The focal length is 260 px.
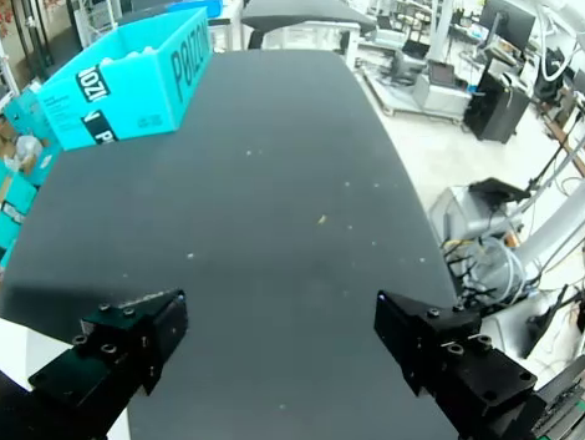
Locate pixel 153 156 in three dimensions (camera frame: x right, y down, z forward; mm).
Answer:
(-228, -102, 381)

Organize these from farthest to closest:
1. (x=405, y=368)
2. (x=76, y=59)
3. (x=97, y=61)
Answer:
(x=97, y=61) → (x=76, y=59) → (x=405, y=368)

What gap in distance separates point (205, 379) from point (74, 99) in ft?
1.572

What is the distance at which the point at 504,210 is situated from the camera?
899mm

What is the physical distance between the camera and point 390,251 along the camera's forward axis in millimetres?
304

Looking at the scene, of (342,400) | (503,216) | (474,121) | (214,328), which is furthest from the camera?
(474,121)

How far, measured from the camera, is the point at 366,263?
293mm

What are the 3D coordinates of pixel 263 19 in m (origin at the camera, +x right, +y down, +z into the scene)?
(-0.131, -0.968, 1.000)

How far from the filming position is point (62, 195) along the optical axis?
1.070 ft

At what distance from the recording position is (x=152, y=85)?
331 millimetres

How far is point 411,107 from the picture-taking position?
1710 millimetres

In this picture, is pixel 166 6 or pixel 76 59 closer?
pixel 76 59

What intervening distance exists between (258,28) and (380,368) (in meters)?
1.380

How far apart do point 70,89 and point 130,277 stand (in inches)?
13.59

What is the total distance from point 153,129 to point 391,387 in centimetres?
51.2

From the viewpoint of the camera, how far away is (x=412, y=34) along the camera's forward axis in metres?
2.710

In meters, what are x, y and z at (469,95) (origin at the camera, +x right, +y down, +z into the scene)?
(1.464, -0.978, 1.606)

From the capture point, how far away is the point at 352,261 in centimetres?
29.5

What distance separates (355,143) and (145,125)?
36.7cm

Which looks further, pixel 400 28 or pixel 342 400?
pixel 400 28

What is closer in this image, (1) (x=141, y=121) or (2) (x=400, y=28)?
(1) (x=141, y=121)

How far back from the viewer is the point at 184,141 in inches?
15.80

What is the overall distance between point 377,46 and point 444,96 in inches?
55.61
